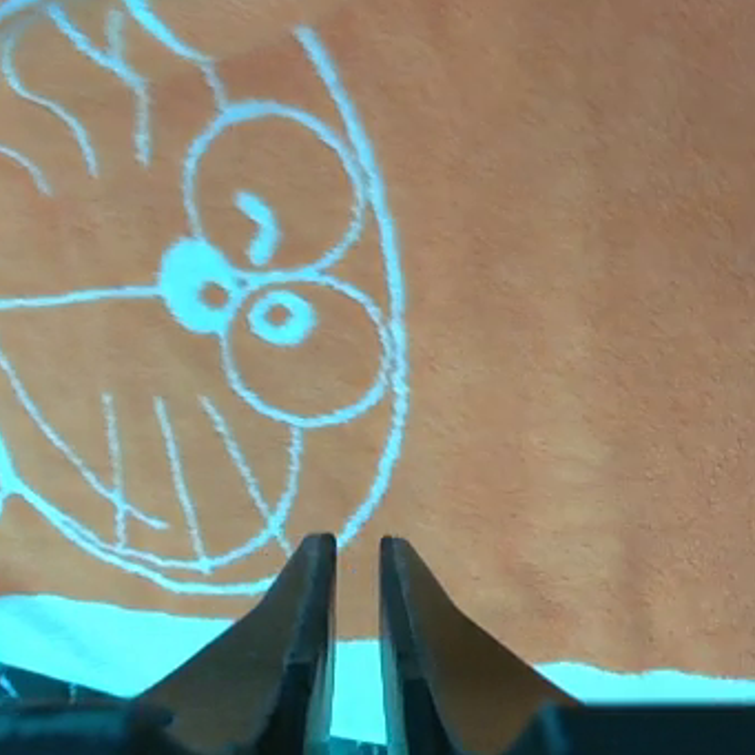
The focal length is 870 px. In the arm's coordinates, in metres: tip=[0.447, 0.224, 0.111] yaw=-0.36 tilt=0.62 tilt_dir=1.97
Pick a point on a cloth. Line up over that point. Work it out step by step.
Cloth: pixel (601, 249)
Where the gripper would land: (522, 370)
Error right in the picture ≈ 0.017 m
Error up in the picture ≈ 0.033 m
Picture right, in the arm's axes = (cos(yaw), sin(yaw)) = (cos(-0.36), sin(-0.36)) = (0.936, -0.352)
Picture up, in the arm's axes = (-sin(yaw), cos(yaw)) = (0.352, 0.936)
Move = error right * picture right + error up * picture up = 0.017 * (0.936, -0.352) + 0.033 * (0.352, 0.936) = (0.028, 0.025) m
Target = tip + move = (0.447, 0.224) + (0.028, 0.025) = (0.475, 0.249) m
Distance to move = sqrt(0.028^2 + 0.025^2) = 0.038 m
Lined up before moving (within 0.02 m)? 0.038 >= 0.02, so no
